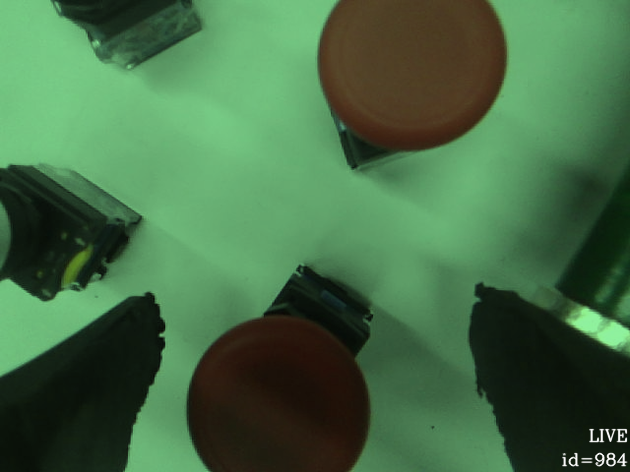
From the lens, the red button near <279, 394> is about 0.100 m away.
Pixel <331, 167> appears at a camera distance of 0.173 m.
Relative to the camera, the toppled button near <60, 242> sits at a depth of 0.142 m.
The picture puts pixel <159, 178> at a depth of 0.179 m.
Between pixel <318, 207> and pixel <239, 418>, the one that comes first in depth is pixel <239, 418>.
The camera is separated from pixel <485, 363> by 0.107 m.
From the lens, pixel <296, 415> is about 0.099 m away.
